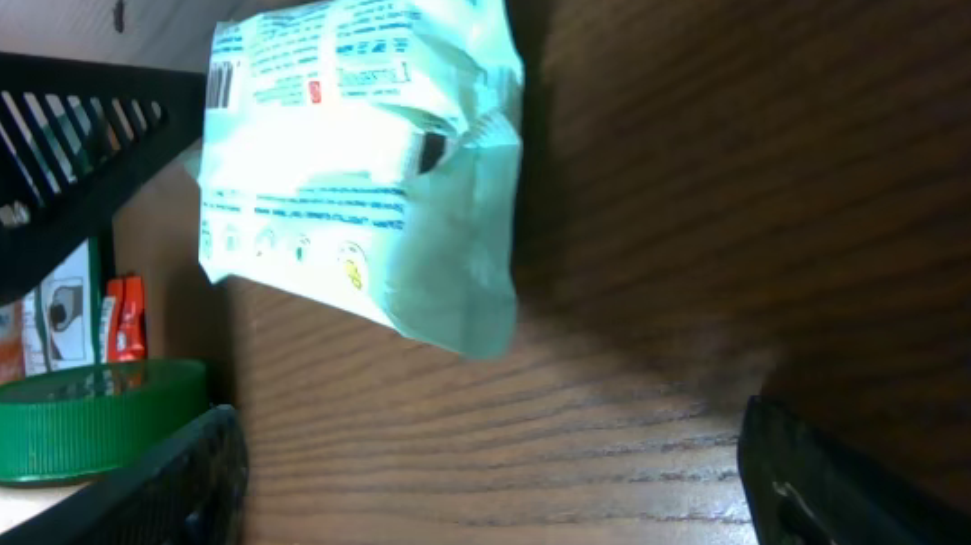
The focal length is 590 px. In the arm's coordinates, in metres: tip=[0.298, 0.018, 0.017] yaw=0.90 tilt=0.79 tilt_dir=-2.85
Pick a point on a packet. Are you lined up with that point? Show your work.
Packet: pixel (361, 170)
Spot straight below the gripper: (578, 412)
Gap right in the picture ≈ -0.038 m
Gap up in the picture ≈ 0.049 m
Picture right, in the arm's axes = (cos(yaw), sin(yaw)) = (cos(0.90), sin(0.90)) = (0.622, 0.783)
Picture up, in the arm's axes = (-sin(yaw), cos(yaw)) = (-0.783, 0.622)
Move = gap right · picture right + gap up · picture up = -0.038 · (0.622, 0.783) + 0.049 · (-0.783, 0.622) = (-0.062, 0.001) m
Target = tip + move = (0.298, 0.018) + (-0.062, 0.001) = (0.236, 0.019) m
Distance to move = √((-0.062)² + 0.001²) = 0.062 m
Lined up (within 0.02 m)? 0.062 ≥ 0.02, so no
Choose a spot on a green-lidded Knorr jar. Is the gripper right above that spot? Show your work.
Green-lidded Knorr jar: pixel (73, 423)
Spot straight below the gripper: (578, 412)
Gap right in the picture ≈ -0.140 m
Gap up in the picture ≈ -0.020 m
Picture right, in the arm's axes = (cos(yaw), sin(yaw)) = (cos(0.90), sin(0.90)) = (0.622, 0.783)
Picture up, in the arm's axes = (-sin(yaw), cos(yaw)) = (-0.783, 0.622)
Move = gap right · picture right + gap up · picture up = -0.140 · (0.622, 0.783) + (-0.020) · (-0.783, 0.622) = (-0.071, -0.122) m
Target = tip + move = (0.298, 0.018) + (-0.071, -0.122) = (0.227, -0.104) m
Distance to move = √((-0.071)² + (-0.122)²) = 0.141 m
Lined up (within 0.02 m)? 0.141 ≥ 0.02, so no
